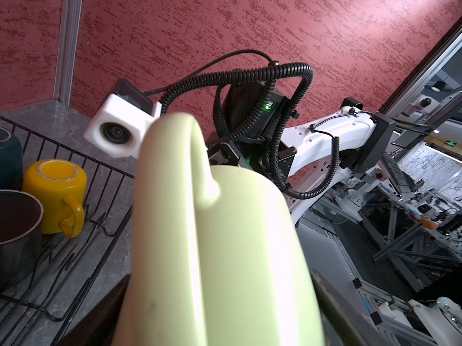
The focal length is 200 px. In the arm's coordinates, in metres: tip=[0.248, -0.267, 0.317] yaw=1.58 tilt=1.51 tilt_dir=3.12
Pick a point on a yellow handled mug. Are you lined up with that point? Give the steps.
Yellow handled mug: pixel (55, 195)
Going straight down, the gripper lands at: (217, 284)
Offset right in the picture: about -0.182 m
Offset up in the picture: about 0.187 m
Picture right, in the arm's axes = (cos(yaw), sin(yaw)) = (cos(1.58), sin(1.58)) = (-0.009, 1.000)
Picture up, in the arm's axes = (-sin(yaw), cos(yaw)) = (-1.000, -0.009)
Move = offset right * picture right + offset up * picture up = -0.182 * (-0.009, 1.000) + 0.187 * (-1.000, -0.009) = (-0.185, -0.184) m
Goal = tip + move = (0.248, -0.267) + (-0.185, -0.184) = (0.063, -0.451) m
Length of the move = sqrt((-0.185)^2 + (-0.184)^2) = 0.261 m
Lined up (within 0.02 m)? 0.261 >= 0.02, so no
